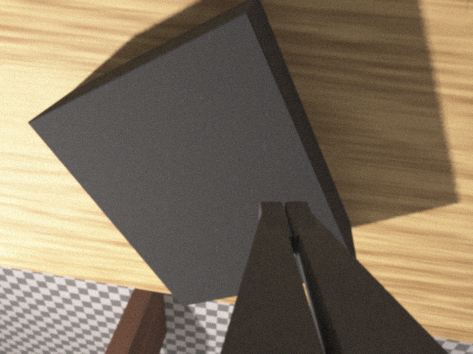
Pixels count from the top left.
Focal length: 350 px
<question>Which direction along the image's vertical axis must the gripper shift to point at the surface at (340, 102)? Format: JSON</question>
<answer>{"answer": "up"}</answer>
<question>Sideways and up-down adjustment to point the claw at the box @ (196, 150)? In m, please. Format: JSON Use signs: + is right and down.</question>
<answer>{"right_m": -0.048, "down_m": 0.000}</answer>
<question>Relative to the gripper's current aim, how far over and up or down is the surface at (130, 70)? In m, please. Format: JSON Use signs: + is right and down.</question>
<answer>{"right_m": -0.085, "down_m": -0.053}</answer>
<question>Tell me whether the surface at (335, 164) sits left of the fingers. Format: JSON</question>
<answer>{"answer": false}</answer>
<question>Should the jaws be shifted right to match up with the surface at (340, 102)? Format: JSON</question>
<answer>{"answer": true}</answer>
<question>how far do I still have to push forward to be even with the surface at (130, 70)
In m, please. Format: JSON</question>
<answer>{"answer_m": 0.080}</answer>
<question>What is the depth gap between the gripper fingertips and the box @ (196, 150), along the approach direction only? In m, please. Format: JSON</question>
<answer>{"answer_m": 0.085}</answer>
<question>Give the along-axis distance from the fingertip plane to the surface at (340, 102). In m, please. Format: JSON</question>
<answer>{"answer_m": 0.126}</answer>
